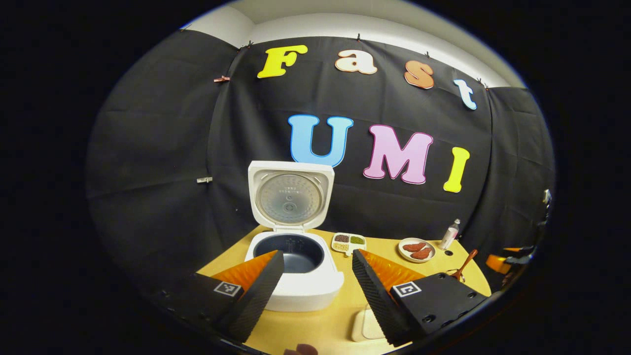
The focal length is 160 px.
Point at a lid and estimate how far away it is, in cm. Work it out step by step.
Position in the image: (290, 185)
Endpoints: (250, 194), (330, 197)
Apparent size = sqrt((330 - 250)**2 + (197 - 194)**2) = 80 px
Physical size ~ 23.1 cm
Distance from the camera = focal length * physical size / apparent size = 160 * 23.1 / 80 = 46.2 cm
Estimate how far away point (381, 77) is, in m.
0.612
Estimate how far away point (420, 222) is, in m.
0.715
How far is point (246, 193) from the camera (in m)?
0.831
